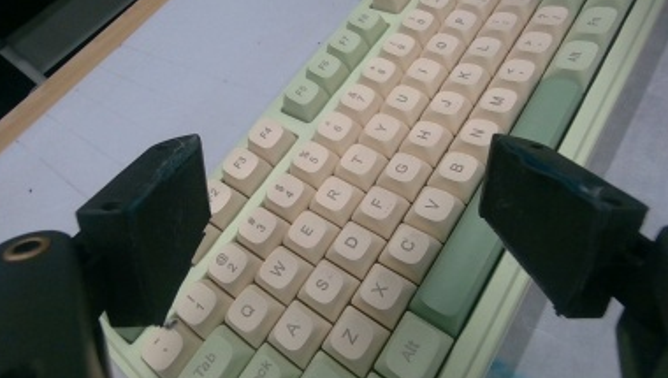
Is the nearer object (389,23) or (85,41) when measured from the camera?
(389,23)

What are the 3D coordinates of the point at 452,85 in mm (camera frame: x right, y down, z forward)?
(54, -47, 174)

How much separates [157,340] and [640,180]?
8.00 inches

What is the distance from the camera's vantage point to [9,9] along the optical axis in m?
1.204

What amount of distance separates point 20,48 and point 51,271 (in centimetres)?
164.2

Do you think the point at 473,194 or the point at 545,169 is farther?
the point at 473,194

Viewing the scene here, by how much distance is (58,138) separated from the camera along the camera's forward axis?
11.63 inches

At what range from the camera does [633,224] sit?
0.070m

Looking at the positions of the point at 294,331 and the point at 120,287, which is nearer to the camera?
the point at 120,287

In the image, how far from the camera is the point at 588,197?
2.86 inches

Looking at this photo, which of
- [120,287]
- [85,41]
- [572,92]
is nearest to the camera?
[120,287]

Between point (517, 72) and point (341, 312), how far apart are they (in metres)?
0.127

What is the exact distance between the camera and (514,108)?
161 mm

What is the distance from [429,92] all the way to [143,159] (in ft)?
0.434

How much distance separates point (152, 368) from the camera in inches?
5.45

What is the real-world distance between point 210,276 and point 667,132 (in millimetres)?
204

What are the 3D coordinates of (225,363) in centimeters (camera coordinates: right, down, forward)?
(-3.8, 6.2, 13.5)

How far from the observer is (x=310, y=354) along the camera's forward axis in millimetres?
133

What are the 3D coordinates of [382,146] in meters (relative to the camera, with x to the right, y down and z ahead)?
(0.021, -0.018, 0.167)

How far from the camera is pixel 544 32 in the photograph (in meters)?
0.179

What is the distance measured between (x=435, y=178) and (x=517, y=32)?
0.091 metres

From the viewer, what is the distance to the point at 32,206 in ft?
0.851

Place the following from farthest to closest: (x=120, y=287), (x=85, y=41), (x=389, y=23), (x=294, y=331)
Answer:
(x=85, y=41), (x=389, y=23), (x=294, y=331), (x=120, y=287)
